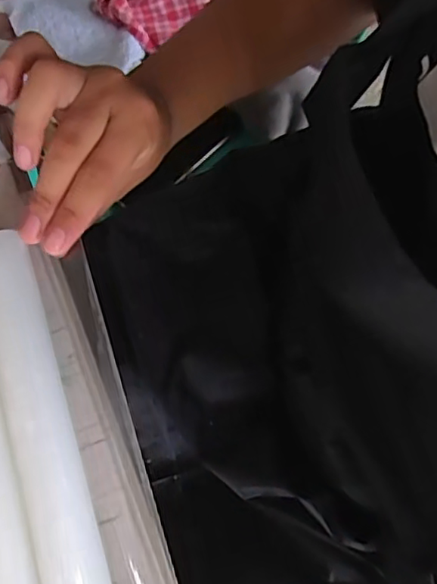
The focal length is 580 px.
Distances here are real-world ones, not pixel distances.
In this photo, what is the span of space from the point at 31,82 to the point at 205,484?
33.7 centimetres

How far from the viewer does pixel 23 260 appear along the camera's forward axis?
27.2cm

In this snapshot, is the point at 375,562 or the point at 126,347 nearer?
the point at 375,562

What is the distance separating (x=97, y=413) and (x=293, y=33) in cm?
26.4

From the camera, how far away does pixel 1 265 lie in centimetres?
26.5

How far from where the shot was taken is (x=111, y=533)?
26.5 centimetres

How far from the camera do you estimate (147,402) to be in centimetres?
46.4

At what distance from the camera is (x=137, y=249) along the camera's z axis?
17.71 inches

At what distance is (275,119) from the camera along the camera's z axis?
61.6 cm

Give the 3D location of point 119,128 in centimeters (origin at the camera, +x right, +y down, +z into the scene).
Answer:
(-4.9, -8.0, 27.5)

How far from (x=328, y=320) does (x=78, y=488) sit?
6.60 inches

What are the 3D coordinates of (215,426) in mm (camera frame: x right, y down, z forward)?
(-4, 97, 430)

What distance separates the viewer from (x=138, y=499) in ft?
0.90

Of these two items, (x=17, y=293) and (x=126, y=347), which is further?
(x=126, y=347)

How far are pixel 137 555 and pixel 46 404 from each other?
0.265 feet

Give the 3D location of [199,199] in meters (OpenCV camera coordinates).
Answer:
(-0.016, -0.073, 0.450)

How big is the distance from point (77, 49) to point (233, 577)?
1.627ft

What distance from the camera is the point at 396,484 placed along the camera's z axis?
1.057 ft

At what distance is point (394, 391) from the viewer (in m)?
0.30

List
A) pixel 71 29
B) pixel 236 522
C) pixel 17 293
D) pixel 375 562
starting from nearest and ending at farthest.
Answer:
pixel 17 293, pixel 375 562, pixel 236 522, pixel 71 29

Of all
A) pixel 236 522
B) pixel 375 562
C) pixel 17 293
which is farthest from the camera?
pixel 236 522

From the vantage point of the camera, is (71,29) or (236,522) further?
(71,29)

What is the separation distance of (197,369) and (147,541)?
0.593 ft
